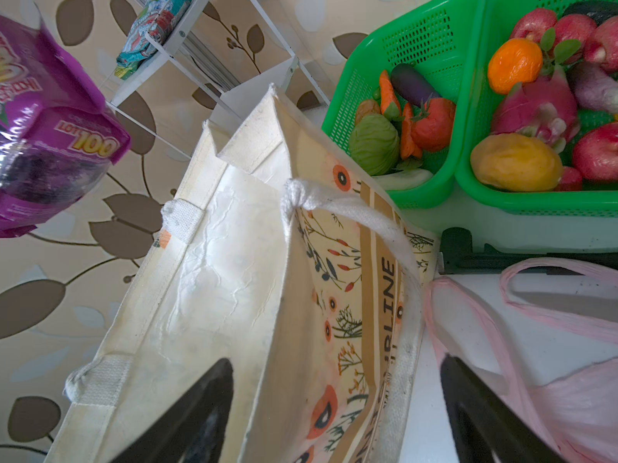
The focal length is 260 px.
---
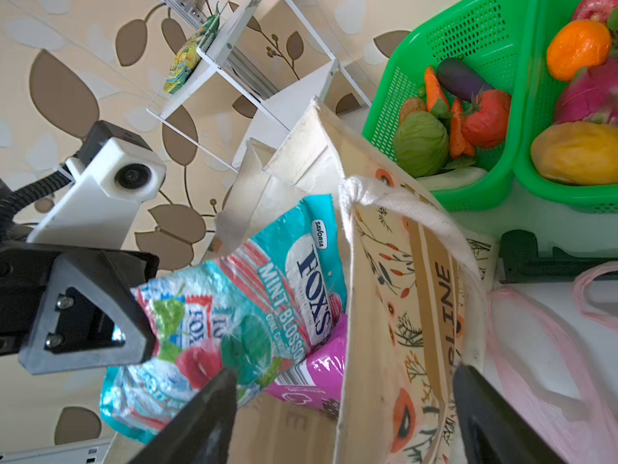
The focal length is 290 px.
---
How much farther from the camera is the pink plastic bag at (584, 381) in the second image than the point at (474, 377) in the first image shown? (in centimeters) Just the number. 16.3
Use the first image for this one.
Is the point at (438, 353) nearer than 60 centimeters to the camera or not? yep
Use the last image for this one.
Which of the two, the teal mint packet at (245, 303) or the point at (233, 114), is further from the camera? point at (233, 114)
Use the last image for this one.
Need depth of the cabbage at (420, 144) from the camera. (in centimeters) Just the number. 40.1
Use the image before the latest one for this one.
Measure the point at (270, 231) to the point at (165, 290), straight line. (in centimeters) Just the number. 12.6
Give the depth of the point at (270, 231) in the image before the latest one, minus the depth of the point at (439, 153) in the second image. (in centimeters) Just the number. -7.4
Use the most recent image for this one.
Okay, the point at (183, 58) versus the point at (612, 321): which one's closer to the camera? point at (612, 321)
